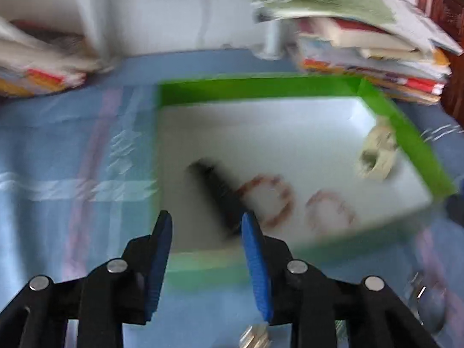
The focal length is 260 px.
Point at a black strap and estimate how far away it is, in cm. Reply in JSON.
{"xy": [216, 187], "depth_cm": 22.9}
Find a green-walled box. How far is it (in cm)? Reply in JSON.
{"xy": [261, 89], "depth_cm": 30.2}
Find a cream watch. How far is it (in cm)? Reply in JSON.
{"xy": [378, 153], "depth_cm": 23.3}
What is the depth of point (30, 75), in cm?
37.4
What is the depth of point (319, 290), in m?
0.063
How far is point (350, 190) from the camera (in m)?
0.258
